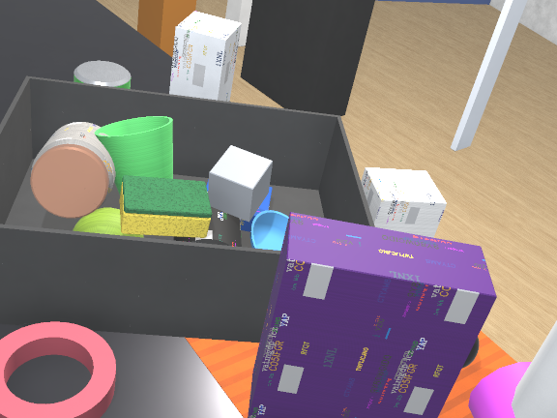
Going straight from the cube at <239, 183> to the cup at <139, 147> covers 11.3 centimeters.
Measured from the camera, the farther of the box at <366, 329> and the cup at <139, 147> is the cup.
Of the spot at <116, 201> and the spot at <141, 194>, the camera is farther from the spot at <116, 201>.
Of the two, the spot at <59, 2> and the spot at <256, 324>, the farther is the spot at <59, 2>.
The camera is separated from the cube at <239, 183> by 70.2 centimeters.
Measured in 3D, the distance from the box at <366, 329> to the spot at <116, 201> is 42.4 centimeters.
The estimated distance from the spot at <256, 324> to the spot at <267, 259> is 8.6 centimeters.
